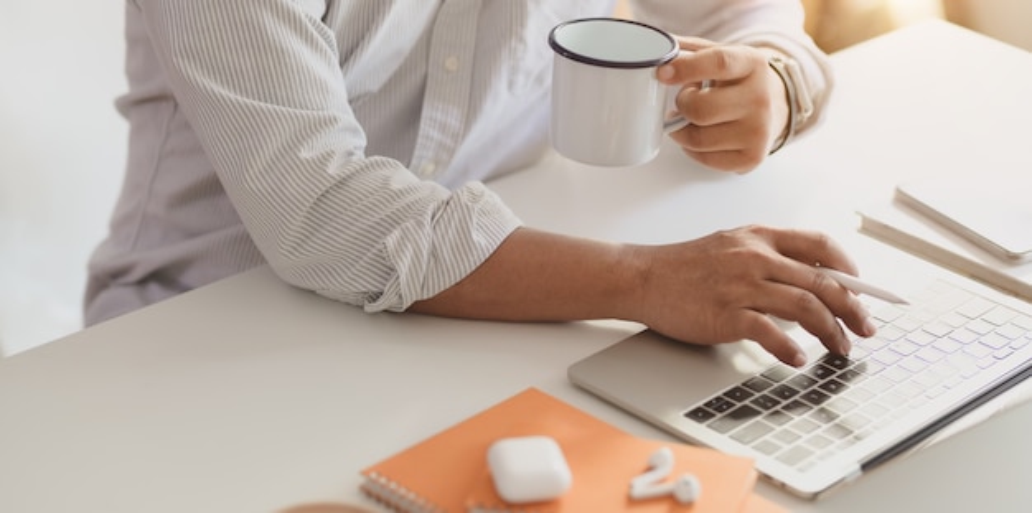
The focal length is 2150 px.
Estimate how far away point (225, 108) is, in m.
1.292
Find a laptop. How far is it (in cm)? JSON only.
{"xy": [830, 388], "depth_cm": 122.8}
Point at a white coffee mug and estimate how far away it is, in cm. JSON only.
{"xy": [610, 91], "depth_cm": 129.2}
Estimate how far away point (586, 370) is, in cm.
124.1
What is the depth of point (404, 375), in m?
1.244
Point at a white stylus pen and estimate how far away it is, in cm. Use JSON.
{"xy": [863, 286], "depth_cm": 127.8}
